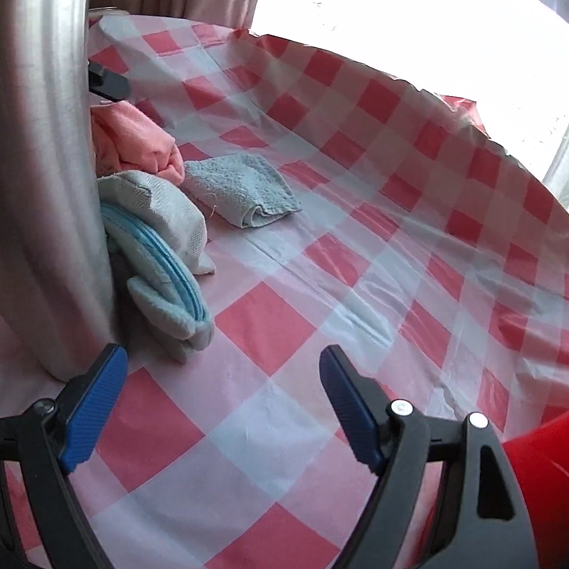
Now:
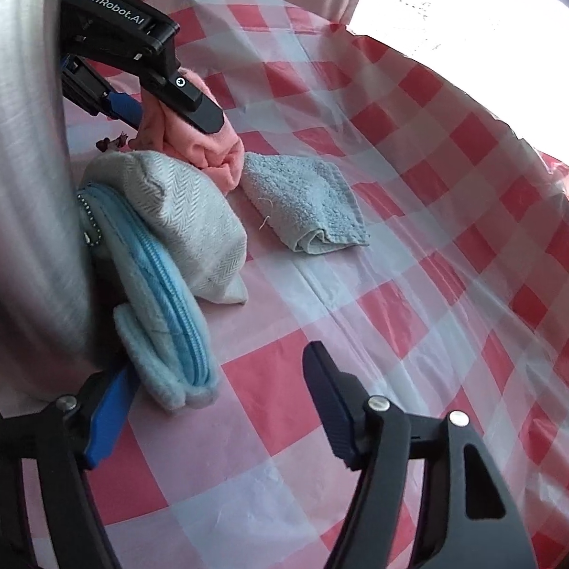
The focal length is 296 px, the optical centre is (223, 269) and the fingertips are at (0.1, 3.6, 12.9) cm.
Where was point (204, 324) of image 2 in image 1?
[193, 276]
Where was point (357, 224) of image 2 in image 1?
[288, 197]
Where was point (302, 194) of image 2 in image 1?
[237, 183]
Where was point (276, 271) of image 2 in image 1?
[232, 245]
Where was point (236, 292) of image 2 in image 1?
[206, 264]
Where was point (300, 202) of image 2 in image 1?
[237, 189]
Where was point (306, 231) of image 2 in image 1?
[247, 209]
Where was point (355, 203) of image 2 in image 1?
[283, 181]
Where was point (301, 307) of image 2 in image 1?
[259, 266]
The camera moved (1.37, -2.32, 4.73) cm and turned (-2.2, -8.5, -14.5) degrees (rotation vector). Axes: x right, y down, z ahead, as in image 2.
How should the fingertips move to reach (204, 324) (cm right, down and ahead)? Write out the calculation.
Match in image 1: (193, 276)
Lens distortion: small
With the camera's turn undone = (193, 276) rotated by (2.2, 8.5, 14.5) degrees = (237, 263)
Disparity in y = 263 - 324 = -61 px
Pixels from centre = 263 - 269 = -6 px
Depth = (focal length * move down - pixels from centre * move ahead) / disparity = (296 * (-2.32) - (-6) * 4.73) / (-61) = (-686.72 - (-28.38)) / (-61) = -658.34 / (-61) = 10.8 cm
Right of the camera = (x - centre x) * depth / focal length = (204 - 223) * 10.8 / 296 = -0.7 cm
Down from the camera = (y - centre y) * depth / focal length = (324 - 269) * 10.8 / 296 = 2.0 cm
Offset = (right, down, depth) - fingertips = (-0.7, 2.0, 10.8) - (0.1, 3.6, 12.9) = (-0.8, -1.6, -2.1) cm
Between the fingers? no
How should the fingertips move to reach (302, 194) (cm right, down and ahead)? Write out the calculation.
Match in image 1: (237, 183)
Lens distortion: small
With the camera's turn undone = (237, 183) rotated by (2.2, 8.5, 14.5) degrees = (305, 181)
Disparity in y = 181 - 194 = -13 px
Pixels from centre = 181 - 269 = -88 px
Depth = (focal length * move down - pixels from centre * move ahead) / disparity = (296 * (-2.32) - (-88) * 4.73) / (-13) = (-686.72 - (-416.24)) / (-13) = -270.48 / (-13) = 20.8 cm
Right of the camera ≈ 5.9 cm
Down from the camera ≈ -5.6 cm
Offset = (right, down, depth) - fingertips = (5.9, -5.6, 20.8) - (0.1, 3.6, 12.9) = (5.8, -9.2, 7.9) cm
Between the fingers? no
